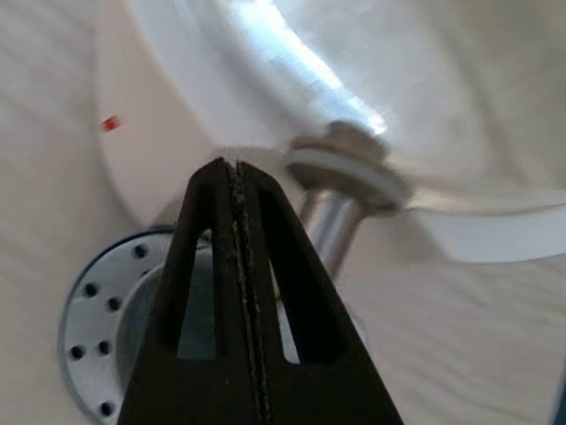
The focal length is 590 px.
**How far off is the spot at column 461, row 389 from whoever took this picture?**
~0.421 metres

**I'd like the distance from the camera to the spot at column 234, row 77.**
~0.143 metres

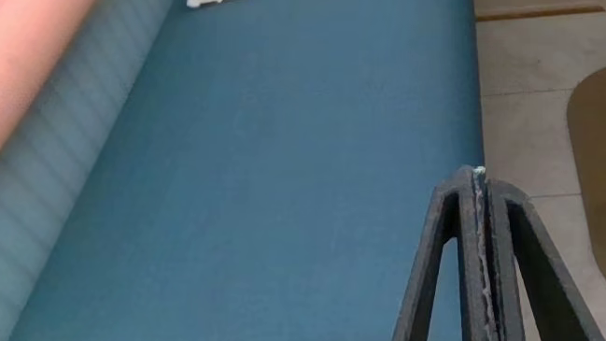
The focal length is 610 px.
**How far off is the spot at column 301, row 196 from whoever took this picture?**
~0.736 metres

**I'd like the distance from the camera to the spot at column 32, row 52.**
~0.745 metres

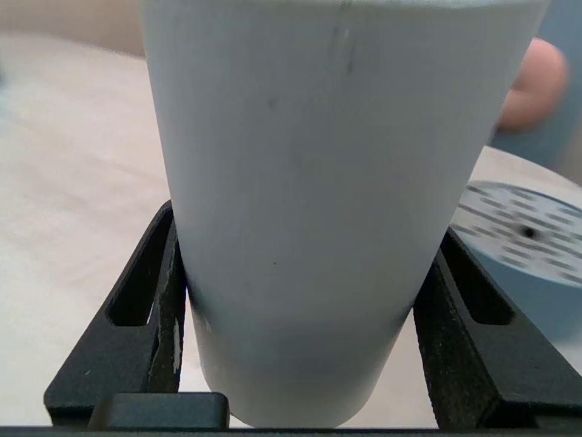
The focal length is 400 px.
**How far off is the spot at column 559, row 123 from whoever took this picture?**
~1.070 metres

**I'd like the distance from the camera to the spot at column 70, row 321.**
~0.250 metres

